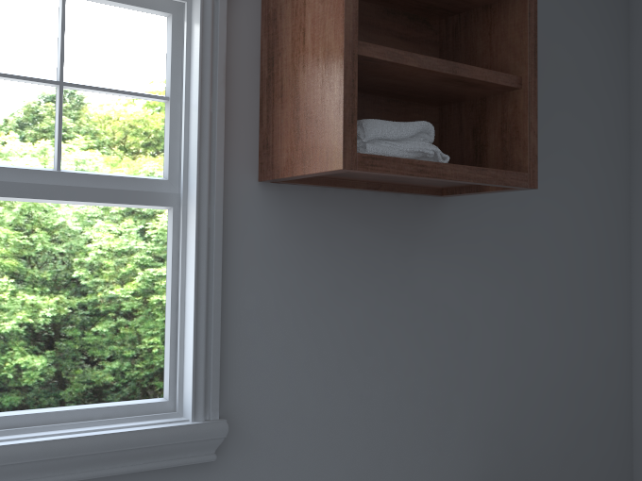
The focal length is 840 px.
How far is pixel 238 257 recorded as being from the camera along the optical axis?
6.82ft

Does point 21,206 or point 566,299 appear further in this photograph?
point 21,206

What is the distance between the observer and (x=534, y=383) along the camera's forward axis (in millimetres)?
2706

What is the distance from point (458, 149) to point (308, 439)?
911 millimetres

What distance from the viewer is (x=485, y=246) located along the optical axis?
2.59m

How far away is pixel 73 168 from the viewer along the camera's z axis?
14.1m

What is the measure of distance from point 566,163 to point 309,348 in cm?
120

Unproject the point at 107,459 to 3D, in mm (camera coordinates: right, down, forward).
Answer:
(-463, 475, 1841)

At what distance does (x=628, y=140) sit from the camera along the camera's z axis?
3036mm

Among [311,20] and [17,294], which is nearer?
[311,20]

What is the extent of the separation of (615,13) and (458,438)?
1.65 metres

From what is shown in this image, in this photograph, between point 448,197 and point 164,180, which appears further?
point 448,197

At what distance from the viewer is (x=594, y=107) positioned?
9.59 feet

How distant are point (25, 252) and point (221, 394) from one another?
12.3m

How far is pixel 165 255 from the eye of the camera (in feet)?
46.6

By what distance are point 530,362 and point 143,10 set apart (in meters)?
1.60

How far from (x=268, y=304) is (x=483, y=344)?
791 mm

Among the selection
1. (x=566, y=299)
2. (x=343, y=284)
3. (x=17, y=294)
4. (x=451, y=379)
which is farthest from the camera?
(x=17, y=294)

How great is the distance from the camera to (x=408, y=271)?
240 cm

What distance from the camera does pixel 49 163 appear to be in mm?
14021

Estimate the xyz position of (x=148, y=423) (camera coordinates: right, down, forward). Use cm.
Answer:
(-39, 42, 192)

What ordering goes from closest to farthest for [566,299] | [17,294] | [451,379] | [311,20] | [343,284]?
[311,20], [343,284], [451,379], [566,299], [17,294]

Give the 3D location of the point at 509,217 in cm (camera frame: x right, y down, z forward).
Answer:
(60, -7, 265)
